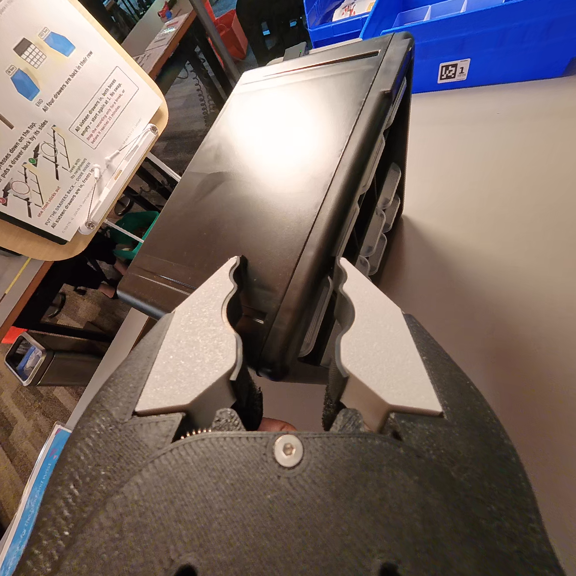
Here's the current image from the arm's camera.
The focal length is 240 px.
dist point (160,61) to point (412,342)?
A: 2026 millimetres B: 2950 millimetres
A
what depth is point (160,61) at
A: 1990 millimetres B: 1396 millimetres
B
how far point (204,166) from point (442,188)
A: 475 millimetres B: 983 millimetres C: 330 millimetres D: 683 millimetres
C
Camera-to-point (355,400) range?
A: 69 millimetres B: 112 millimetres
A
